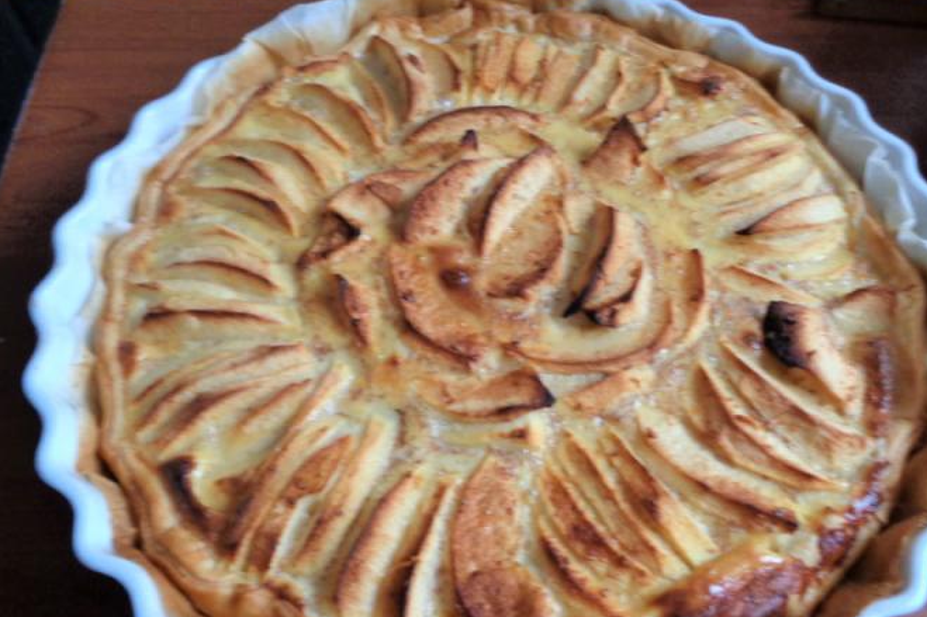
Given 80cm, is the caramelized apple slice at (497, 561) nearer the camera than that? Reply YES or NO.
YES.
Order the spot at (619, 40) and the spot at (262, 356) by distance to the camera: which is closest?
The spot at (262, 356).
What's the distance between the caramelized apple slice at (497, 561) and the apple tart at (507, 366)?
6.9cm.
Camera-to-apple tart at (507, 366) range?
48.0cm.
